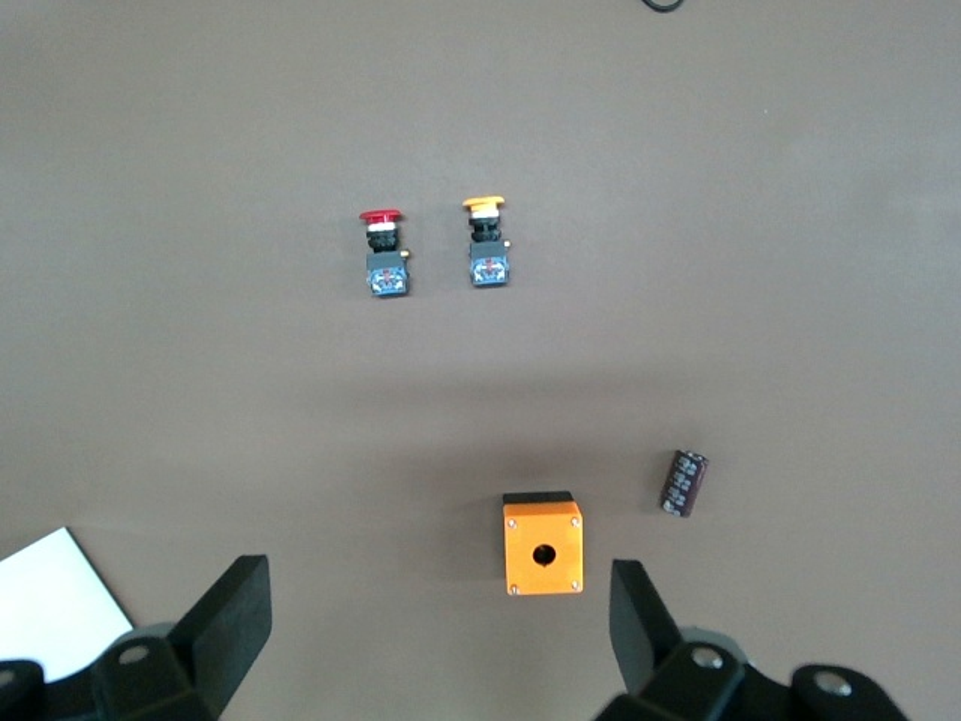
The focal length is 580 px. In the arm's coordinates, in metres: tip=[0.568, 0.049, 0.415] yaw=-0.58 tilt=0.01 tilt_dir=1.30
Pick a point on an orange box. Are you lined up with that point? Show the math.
Orange box: at (542, 521)
Going straight down, the gripper lands at: (471, 379)
Offset right in the image ~ 0.066 m
Offset up in the image ~ -0.126 m
Image right, in the arm's axes = (cos(yaw), sin(yaw)) = (cos(-0.58), sin(-0.58)) = (0.836, -0.548)
Image up, in the arm's axes = (-sin(yaw), cos(yaw)) = (0.548, 0.836)
Move = offset right * image right + offset up * image up = 0.066 * (0.836, -0.548) + (-0.126) * (0.548, 0.836) = (-0.014, -0.142) m
Goal = tip + move = (0.568, 0.049) + (-0.014, -0.142) = (0.554, -0.093) m
Distance to move = sqrt((-0.014)**2 + (-0.142)**2) = 0.143 m
Lined up (within 0.02 m)? 0.143 >= 0.02, so no
